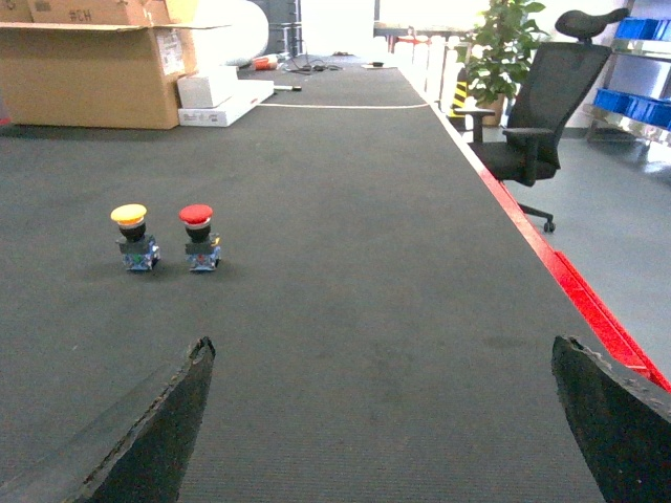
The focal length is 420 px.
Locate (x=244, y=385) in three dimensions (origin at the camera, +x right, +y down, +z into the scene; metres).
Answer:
(-0.087, 0.110, 0.373)

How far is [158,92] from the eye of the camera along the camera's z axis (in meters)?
1.08

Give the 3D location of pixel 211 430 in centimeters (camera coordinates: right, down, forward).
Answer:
(-10.5, 13.4, 33.3)

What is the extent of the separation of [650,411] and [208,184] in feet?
2.67

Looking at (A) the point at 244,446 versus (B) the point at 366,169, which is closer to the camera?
(A) the point at 244,446

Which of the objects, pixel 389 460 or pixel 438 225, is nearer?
pixel 389 460

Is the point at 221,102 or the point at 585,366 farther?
the point at 221,102

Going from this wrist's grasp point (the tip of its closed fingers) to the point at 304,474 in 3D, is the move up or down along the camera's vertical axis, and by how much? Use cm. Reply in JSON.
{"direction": "down", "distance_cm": 13.2}

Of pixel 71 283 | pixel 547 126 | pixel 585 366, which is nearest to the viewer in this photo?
pixel 585 366

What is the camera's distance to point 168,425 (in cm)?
7.9

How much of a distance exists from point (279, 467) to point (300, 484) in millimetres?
20

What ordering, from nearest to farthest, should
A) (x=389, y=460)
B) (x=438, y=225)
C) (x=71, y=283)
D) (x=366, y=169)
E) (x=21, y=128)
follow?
(x=389, y=460), (x=71, y=283), (x=438, y=225), (x=366, y=169), (x=21, y=128)

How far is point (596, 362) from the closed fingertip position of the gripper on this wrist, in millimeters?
46

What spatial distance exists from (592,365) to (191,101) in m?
1.24

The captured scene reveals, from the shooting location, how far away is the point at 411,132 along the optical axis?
113.4 centimetres

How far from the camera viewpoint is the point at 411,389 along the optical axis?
372 millimetres

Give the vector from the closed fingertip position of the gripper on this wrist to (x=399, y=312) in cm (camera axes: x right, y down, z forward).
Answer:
(5.4, 3.4, 36.6)

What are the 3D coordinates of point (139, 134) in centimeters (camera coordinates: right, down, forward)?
(-52.8, -33.0, 109.0)

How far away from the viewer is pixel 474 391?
1.217ft

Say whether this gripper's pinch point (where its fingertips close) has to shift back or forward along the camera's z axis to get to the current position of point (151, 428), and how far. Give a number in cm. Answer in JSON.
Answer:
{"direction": "back", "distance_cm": 2.8}

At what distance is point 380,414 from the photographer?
0.35 metres

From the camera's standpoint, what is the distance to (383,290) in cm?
50.5

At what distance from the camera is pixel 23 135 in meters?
1.07

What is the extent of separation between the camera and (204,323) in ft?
1.46

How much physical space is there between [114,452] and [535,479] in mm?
322

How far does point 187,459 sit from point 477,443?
0.29 meters

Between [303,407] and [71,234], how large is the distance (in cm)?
48.1
